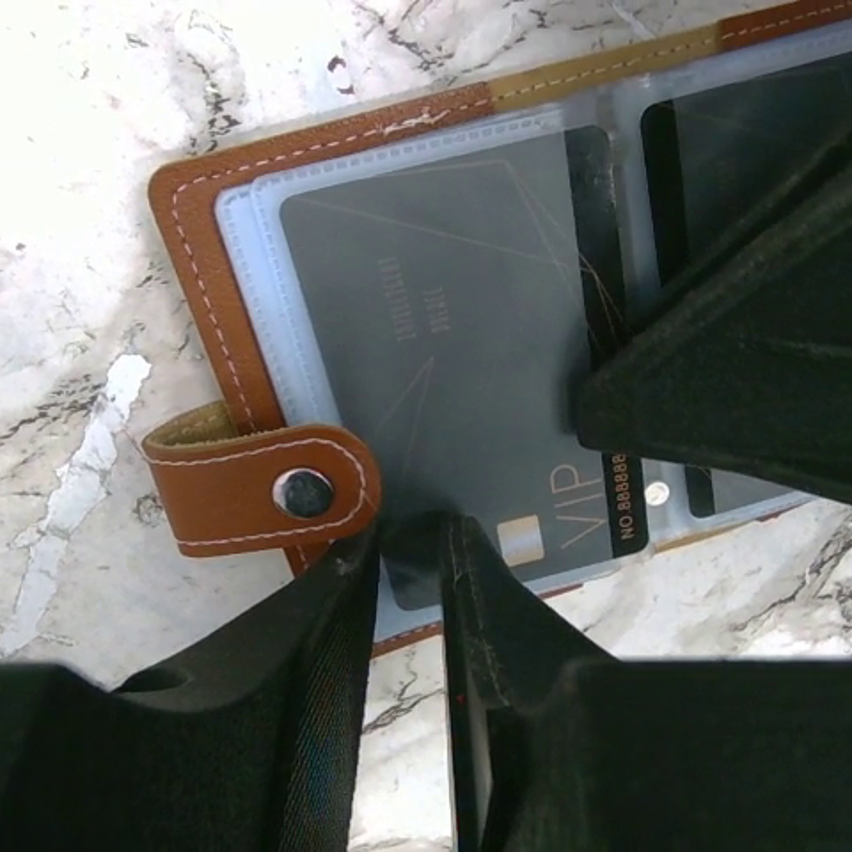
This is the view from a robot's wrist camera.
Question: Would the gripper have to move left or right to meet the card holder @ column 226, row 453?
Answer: left

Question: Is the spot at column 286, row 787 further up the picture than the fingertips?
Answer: no

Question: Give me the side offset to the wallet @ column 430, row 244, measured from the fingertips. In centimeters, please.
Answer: right: 0.5

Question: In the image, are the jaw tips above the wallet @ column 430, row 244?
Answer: no

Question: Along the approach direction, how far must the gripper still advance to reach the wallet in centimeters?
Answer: 2.7

